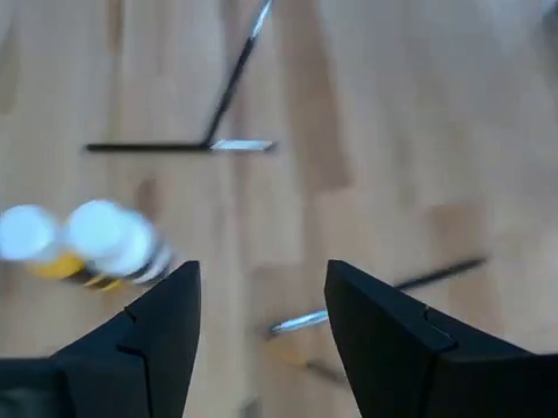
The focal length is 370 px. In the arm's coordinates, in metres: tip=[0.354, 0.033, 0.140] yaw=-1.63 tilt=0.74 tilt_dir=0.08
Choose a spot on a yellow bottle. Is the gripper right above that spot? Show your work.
Yellow bottle: pixel (58, 266)
Where the gripper would land: (276, 320)
Gap right in the picture ≈ -0.108 m
Gap up in the picture ≈ 0.021 m
Picture right, in the arm's axes = (cos(yaw), sin(yaw)) = (cos(-1.63), sin(-1.63)) = (-0.059, -0.998)
Picture up, in the arm's axes = (-sin(yaw), cos(yaw)) = (0.998, -0.059)
Move = gap right * picture right + gap up * picture up = -0.108 * (-0.059, -0.998) + 0.021 * (0.998, -0.059) = (0.027, 0.107) m
Goal = tip + move = (0.354, 0.033) + (0.027, 0.107) = (0.381, 0.140) m
Length of the move = sqrt(0.027^2 + 0.107^2) = 0.110 m
Lined up (within 0.02 m)? 0.110 >= 0.02, so no
